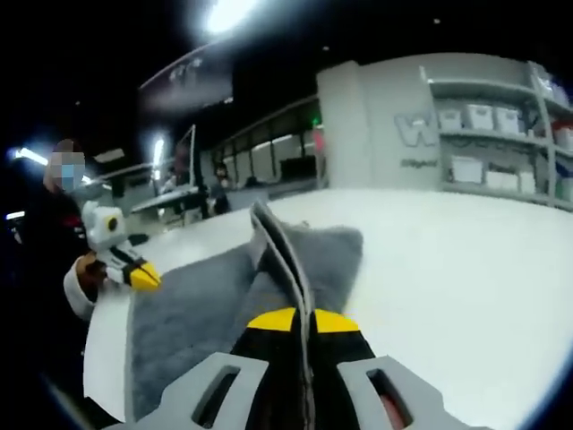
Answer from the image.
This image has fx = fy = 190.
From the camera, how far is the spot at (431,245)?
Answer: 27 centimetres.
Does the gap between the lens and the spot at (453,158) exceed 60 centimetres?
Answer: Yes.
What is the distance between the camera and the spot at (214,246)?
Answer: 40 centimetres.
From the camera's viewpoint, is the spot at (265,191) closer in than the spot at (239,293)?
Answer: No.
